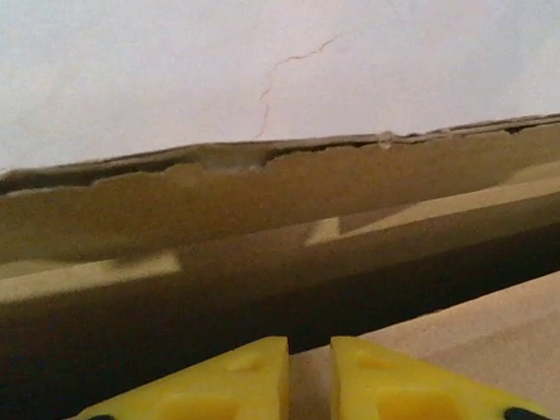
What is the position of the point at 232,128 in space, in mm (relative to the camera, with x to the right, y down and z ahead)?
(-29, -51, 304)

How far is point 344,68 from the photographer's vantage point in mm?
348

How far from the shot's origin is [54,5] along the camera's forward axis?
12.41 inches

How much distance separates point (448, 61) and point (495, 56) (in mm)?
49

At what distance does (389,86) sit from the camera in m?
0.350

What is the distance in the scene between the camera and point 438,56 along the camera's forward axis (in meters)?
0.377

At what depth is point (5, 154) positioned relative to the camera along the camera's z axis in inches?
10.45

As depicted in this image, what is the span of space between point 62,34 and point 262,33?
0.428 ft

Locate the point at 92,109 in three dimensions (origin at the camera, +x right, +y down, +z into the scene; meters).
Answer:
(-0.109, -0.059, 0.289)

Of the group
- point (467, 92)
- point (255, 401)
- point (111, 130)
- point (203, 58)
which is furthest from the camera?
point (467, 92)

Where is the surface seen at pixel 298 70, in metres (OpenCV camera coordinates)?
(0.013, -0.097, 0.337)

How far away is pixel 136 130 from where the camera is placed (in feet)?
0.948

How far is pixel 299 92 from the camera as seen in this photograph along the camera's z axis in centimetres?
32.9

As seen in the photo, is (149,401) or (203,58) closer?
(149,401)

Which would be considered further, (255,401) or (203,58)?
(203,58)

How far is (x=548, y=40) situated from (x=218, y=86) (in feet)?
0.996

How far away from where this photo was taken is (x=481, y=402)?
6.8 centimetres

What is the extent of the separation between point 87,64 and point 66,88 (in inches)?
0.86

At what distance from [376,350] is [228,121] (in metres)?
0.239

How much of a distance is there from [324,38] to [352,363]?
316mm

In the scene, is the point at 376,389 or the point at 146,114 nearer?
the point at 376,389

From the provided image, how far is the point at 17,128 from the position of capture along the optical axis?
0.273m

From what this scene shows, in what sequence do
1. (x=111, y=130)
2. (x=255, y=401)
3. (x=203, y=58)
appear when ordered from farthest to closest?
(x=203, y=58)
(x=111, y=130)
(x=255, y=401)
